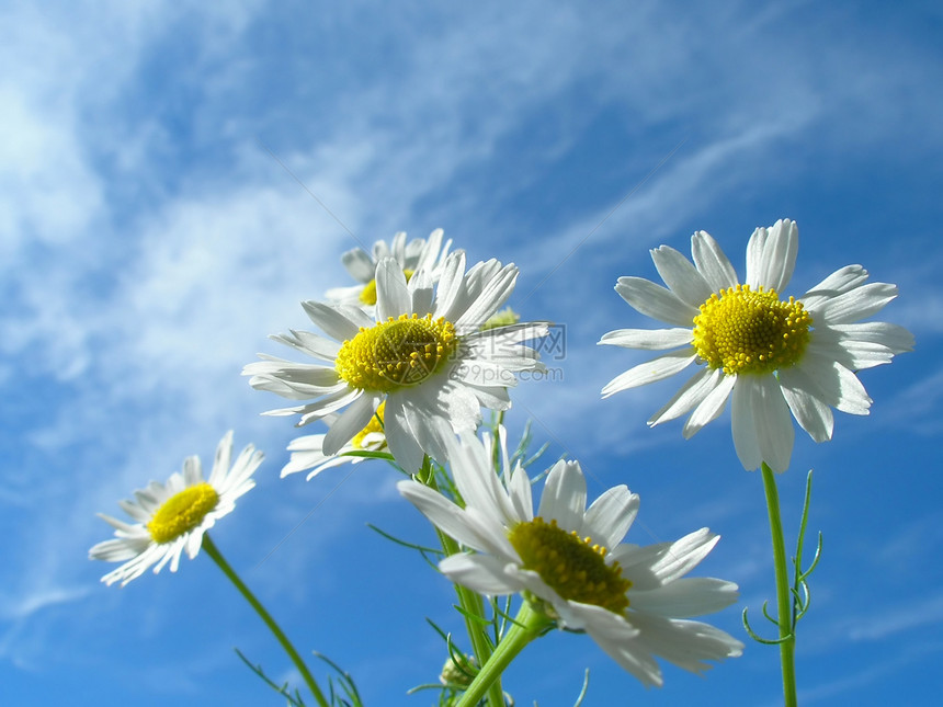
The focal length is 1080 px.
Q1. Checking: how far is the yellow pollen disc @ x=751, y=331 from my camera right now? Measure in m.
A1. Around 0.131 m.

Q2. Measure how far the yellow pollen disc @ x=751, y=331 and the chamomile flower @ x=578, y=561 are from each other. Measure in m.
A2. Around 0.047 m.

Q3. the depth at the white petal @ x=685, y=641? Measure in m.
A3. Around 0.096 m.

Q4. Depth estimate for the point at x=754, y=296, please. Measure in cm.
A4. Around 13.6 cm.

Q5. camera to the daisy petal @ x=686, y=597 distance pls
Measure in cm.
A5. Around 9.9 cm.

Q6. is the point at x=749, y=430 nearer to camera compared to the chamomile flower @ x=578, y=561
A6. No.

